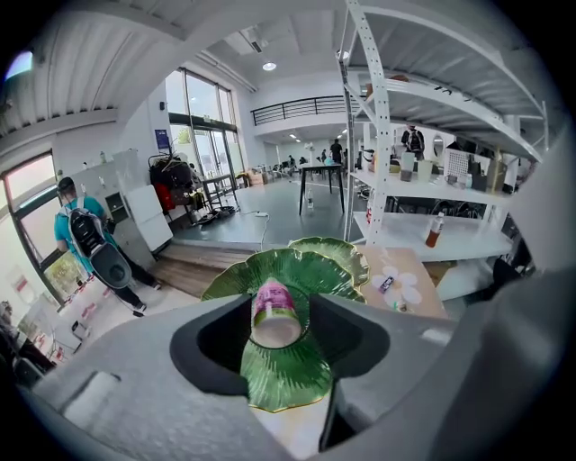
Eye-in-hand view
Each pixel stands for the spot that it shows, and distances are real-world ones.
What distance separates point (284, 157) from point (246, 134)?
Straight line: 6.5 ft.

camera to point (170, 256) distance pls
5.6 ft from the camera.

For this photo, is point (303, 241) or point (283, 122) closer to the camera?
The closer one is point (303, 241).

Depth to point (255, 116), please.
Maybe 17.5 ft.

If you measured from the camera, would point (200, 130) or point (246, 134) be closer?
Point (200, 130) is closer.

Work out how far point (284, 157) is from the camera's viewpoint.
Approximately 18.2 ft.

